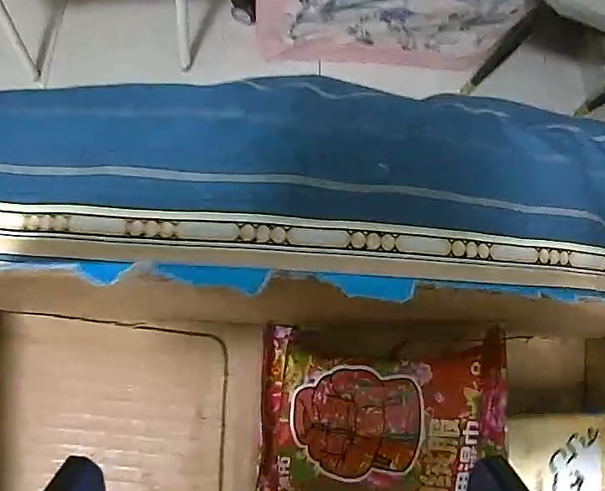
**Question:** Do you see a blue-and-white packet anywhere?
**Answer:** no

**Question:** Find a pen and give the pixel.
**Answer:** I can't spot any pen.

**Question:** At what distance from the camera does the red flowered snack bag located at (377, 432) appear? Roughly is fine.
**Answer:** ~19 centimeters

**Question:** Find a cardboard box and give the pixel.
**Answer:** (112, 420)

